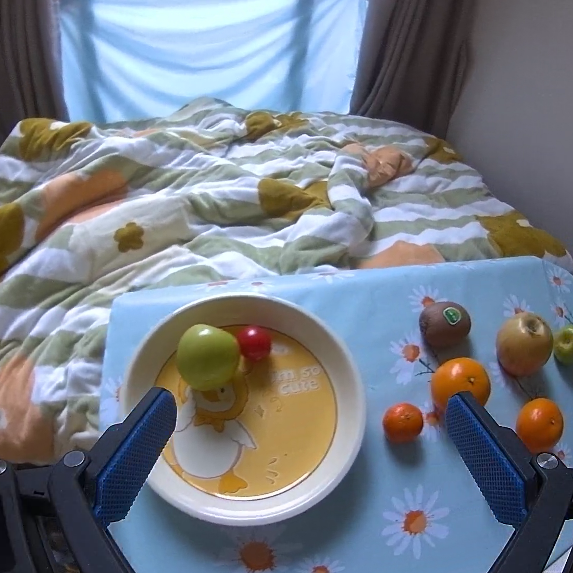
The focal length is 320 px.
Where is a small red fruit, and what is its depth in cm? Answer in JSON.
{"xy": [253, 343], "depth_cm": 27.1}
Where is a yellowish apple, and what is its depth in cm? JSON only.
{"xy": [524, 344], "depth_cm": 28.4}
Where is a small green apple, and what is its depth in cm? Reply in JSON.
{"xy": [569, 346], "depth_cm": 30.8}
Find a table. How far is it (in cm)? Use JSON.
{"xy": [325, 570], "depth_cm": 18.6}
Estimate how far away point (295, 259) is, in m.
0.563
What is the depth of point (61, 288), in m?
0.508
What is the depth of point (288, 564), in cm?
18.6
